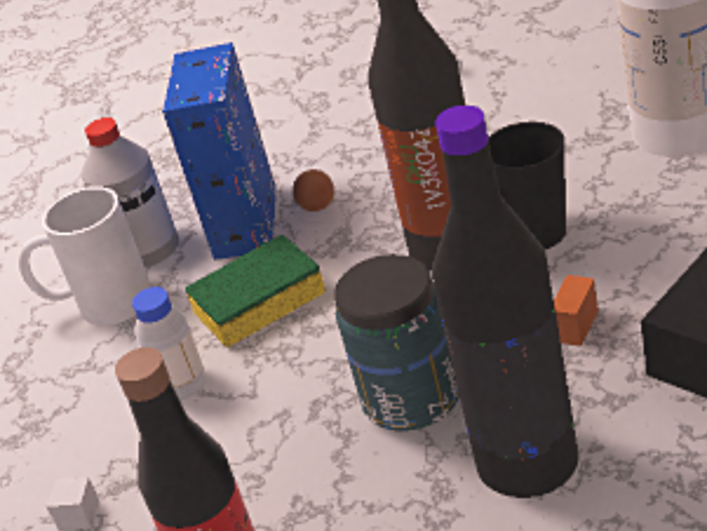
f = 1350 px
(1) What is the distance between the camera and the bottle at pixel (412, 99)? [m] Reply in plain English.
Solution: The depth of the bottle at pixel (412, 99) is 1.090m.
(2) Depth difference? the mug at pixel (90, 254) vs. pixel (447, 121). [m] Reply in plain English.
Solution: The depth of the mug at pixel (90, 254) exceeds that of pixel (447, 121) by 0.366m.
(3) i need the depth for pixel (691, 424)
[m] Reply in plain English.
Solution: Pixel (691, 424) sits 0.999m from the camera.
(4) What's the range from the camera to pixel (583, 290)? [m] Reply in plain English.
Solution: Pixel (583, 290) lies at roughly 1.087m from the camera.
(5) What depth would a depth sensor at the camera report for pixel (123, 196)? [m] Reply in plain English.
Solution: Measured from the camera, pixel (123, 196) is 1.251m away.
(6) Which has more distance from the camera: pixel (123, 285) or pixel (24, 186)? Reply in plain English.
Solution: Between pixel (24, 186) and pixel (123, 285), the one lying at greater depth is pixel (24, 186).
